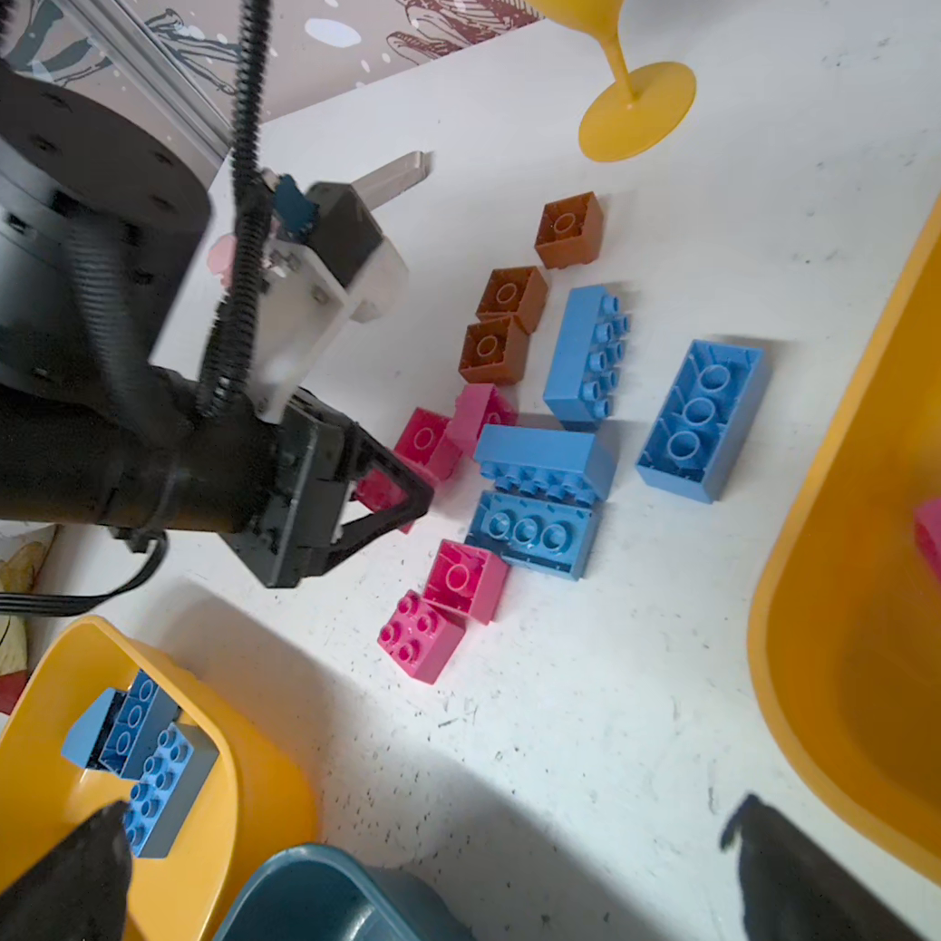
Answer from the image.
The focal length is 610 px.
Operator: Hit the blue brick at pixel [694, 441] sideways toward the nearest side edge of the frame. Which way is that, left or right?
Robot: right
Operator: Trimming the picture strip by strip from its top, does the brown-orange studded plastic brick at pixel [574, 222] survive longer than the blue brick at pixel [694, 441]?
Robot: no
